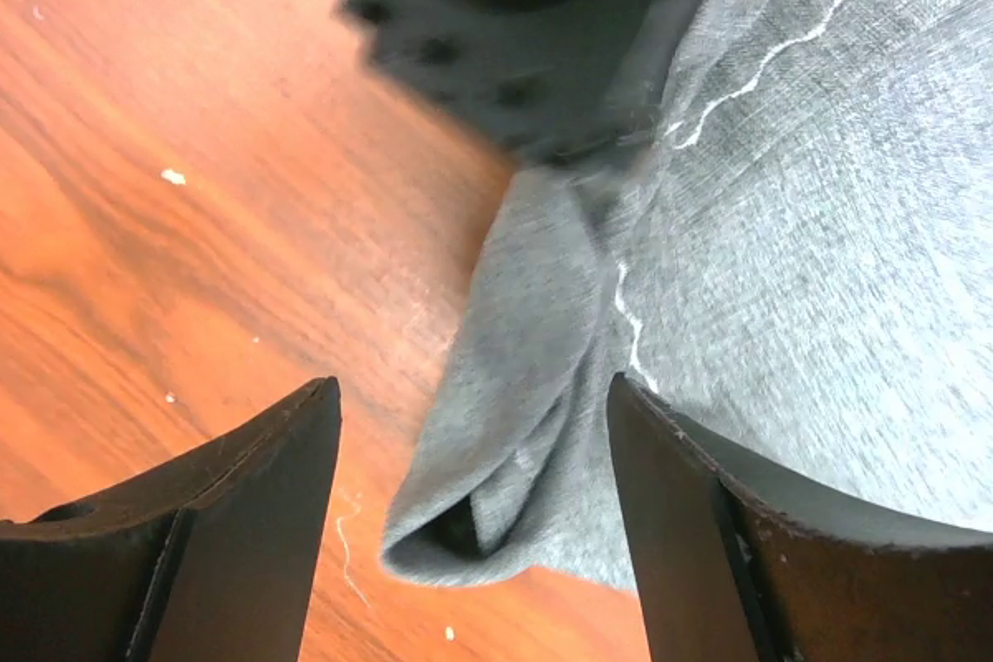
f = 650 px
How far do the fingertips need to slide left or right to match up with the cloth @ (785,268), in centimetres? right: 10.7 cm
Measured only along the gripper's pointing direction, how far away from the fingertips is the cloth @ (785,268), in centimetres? around 7.2 cm
